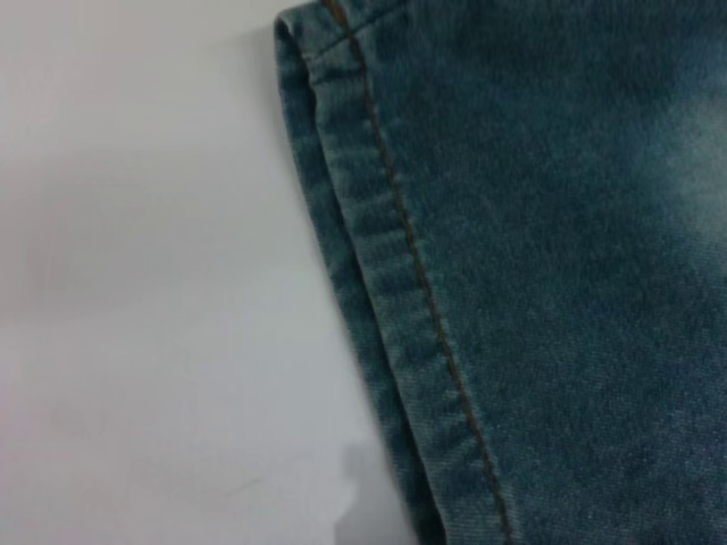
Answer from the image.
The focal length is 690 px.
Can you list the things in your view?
I can see a blue denim garment with brown stitching and a white surface.
Distance of the spot at pixel (46, 106) from the lens?
The depth is 21.6 cm.
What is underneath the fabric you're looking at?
A plain white surface.
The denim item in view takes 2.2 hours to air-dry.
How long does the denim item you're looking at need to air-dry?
It needs 2.2 hours to air-dry.
In this picture, how far from the camera is the spot at pixel (595, 190)?
The depth is 20.0 cm.
Estimate the camera's range to the hem at (386, 284).
About 20.4 cm from the camera.
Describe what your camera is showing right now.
A close-up, slightly blurry view shows the hemmed edge of a piece of blue denim, with a line of brown stitching, lying on a white surface.
distance from camera to the spot at pixel (474, 23)?
About 20.5 cm from the camera.
